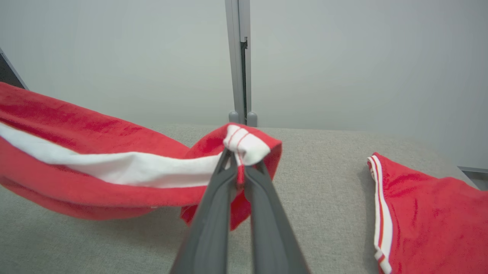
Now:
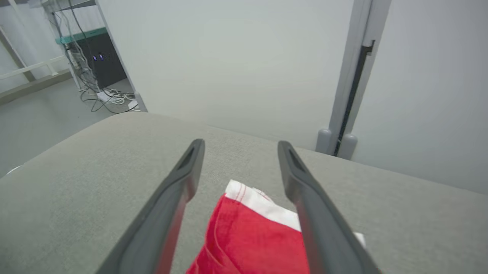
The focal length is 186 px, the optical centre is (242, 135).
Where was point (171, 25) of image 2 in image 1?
[70, 33]
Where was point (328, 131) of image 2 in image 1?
[235, 112]
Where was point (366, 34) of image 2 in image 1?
[240, 32]
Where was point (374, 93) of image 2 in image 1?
[257, 77]
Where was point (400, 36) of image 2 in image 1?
[262, 33]
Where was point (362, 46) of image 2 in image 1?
[240, 42]
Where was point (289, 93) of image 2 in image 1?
[197, 85]
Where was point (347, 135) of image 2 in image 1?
[249, 113]
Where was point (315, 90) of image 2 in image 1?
[216, 81]
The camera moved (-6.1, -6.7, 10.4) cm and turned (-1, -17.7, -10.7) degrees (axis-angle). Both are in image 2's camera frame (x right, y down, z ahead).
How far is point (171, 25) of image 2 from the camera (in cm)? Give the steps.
Same point in image 1: (70, 33)
Lens distortion: too large to triangulate
Depth by eye ≈ 64.3 cm
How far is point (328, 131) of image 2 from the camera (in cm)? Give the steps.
Same point in image 1: (235, 112)
Lens distortion: small
Corrected for the turn = (235, 112) rotated by (1, 17.7, 10.7) degrees = (298, 112)
Shift in x = 298 − 328 = -30 px
Pixels from centre = 298 − 242 = 56 px
Depth = (focal length × move right − pixels from centre × move ahead) ÷ shift = (186 × (-6.1) − 56 × 10.4) ÷ (-30) = (-1134.6 − 582.4) ÷ (-30) = -1717 ÷ (-30) = 57.2 cm
